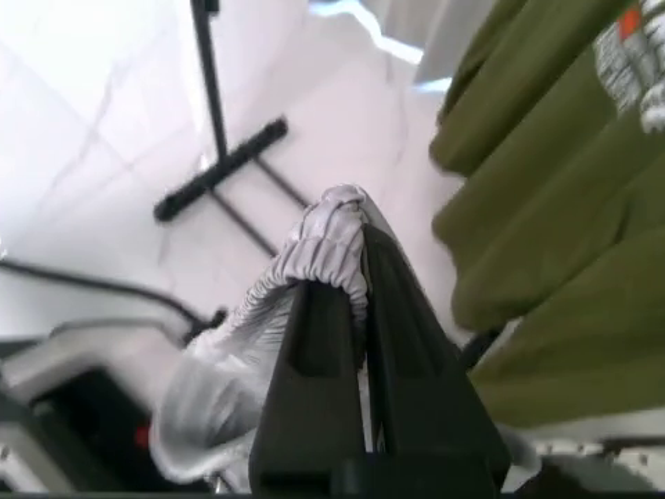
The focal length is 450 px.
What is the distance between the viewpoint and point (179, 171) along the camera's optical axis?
3.526ft

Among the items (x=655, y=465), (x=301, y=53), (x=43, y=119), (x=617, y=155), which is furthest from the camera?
(x=301, y=53)

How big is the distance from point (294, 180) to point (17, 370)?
70.6 centimetres

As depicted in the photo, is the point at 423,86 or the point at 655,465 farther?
the point at 423,86

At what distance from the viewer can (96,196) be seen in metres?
1.02

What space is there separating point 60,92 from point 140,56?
22.9 cm

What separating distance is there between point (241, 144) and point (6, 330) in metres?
0.65

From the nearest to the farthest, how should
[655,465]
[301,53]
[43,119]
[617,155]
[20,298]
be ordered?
[617,155] → [655,465] → [20,298] → [43,119] → [301,53]

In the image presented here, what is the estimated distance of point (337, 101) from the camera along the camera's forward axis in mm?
1228

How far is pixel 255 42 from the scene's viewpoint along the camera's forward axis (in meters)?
1.27

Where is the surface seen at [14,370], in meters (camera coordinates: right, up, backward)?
(-0.445, -0.170, -0.600)

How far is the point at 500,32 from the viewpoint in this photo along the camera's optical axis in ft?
1.69

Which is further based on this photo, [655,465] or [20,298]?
[20,298]

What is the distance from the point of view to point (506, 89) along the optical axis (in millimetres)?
494

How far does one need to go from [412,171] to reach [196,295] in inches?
24.62

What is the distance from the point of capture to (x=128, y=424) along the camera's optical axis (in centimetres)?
63.4

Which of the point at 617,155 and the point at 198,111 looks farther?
the point at 198,111

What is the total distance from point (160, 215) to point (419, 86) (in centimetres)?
79.7

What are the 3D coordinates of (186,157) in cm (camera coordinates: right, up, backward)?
(-36.2, 22.9, -109.2)

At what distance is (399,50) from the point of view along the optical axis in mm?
1321

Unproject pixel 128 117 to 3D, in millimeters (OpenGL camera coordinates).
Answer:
(-520, 337, -1111)

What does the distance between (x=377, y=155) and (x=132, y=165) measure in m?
0.61

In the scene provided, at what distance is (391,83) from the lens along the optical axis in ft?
4.20
